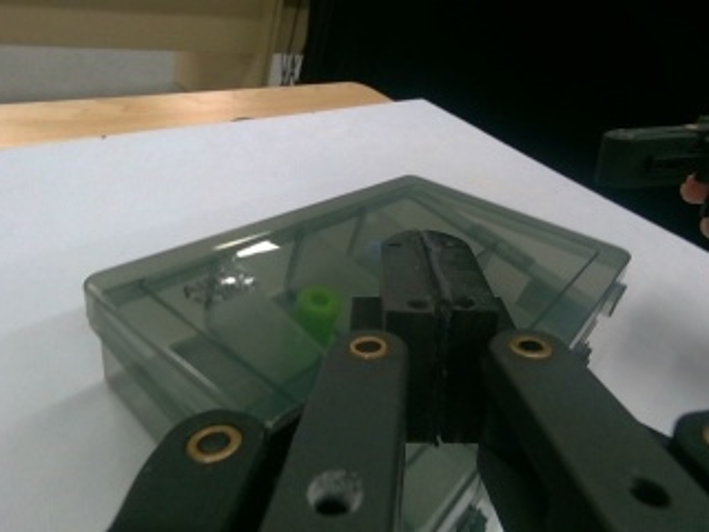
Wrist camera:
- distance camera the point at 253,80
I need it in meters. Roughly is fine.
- 1.82 m
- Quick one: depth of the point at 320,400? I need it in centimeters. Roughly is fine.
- 6 cm
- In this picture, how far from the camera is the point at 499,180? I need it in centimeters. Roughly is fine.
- 46 cm
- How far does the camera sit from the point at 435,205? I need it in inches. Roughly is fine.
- 11 in
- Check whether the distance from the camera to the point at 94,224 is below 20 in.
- yes
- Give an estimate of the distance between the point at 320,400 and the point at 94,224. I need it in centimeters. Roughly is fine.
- 24 cm
